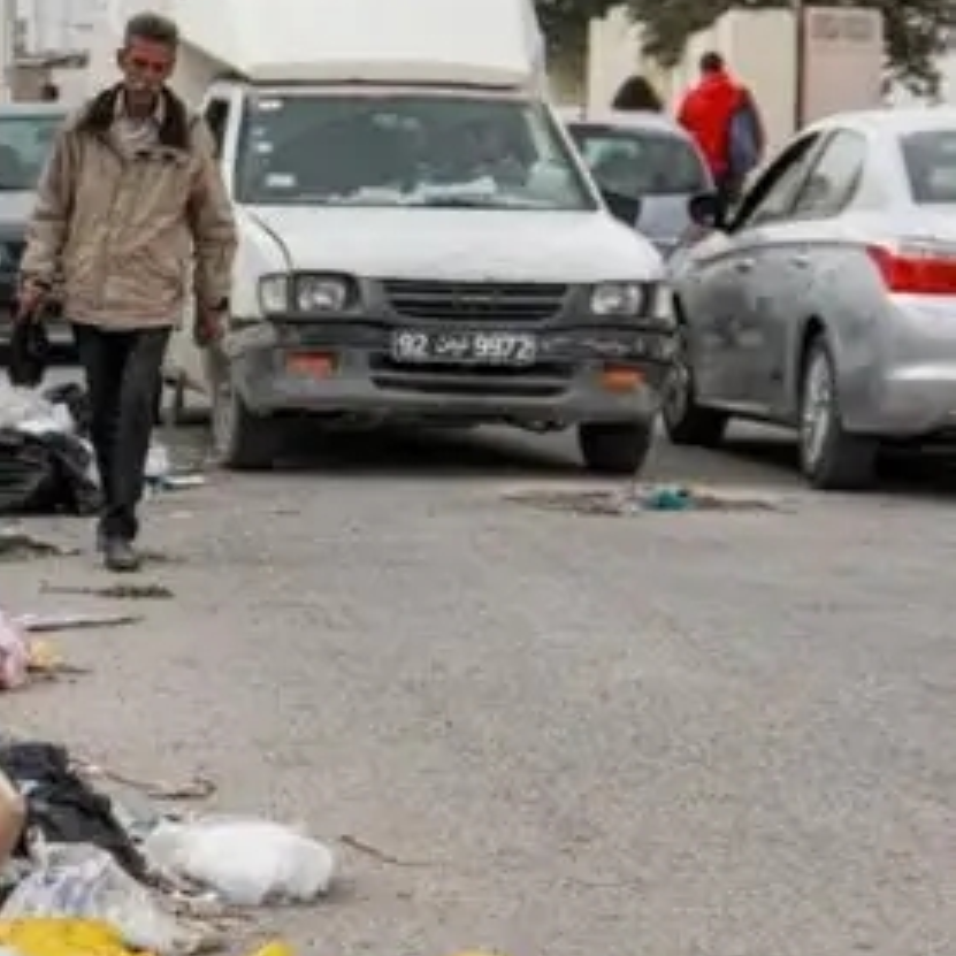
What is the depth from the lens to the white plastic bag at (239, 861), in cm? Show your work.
Edge pixels: (143, 853), (336, 860)
True span across the line of sight ≈ 38.9 cm
Span in the image = √((336 - 143)² + (860 - 853)²) = 193 px
Focal length ≈ 6270 px
Distance from the camera = focal length × true span / span in the image = 6270 × 38.9 / 193 = 1263.7 cm
